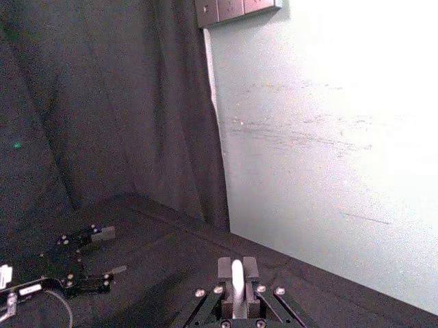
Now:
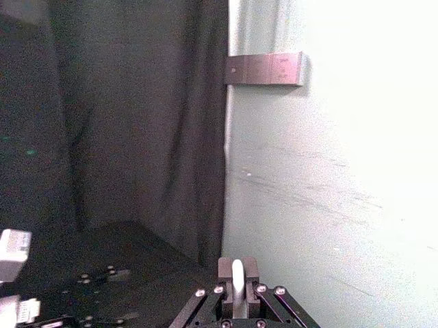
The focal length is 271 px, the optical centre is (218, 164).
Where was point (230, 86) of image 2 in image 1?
[204, 30]
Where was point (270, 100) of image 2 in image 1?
[249, 35]
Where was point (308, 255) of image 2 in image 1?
[316, 195]
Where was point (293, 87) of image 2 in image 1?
[273, 11]
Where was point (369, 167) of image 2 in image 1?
[368, 83]
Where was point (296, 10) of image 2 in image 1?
out of view
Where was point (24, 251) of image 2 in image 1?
out of view
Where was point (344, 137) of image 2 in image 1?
[335, 55]
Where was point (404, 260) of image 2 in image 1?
[419, 177]
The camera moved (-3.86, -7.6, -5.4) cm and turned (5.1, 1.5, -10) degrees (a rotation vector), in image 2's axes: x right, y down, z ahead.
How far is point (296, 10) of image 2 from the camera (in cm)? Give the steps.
In image 1: out of view, so can't triangulate
Depth by eye ≈ 72.4 cm
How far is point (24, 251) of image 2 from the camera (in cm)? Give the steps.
In image 1: out of view, so can't triangulate
Depth by eye ≈ 28.7 cm
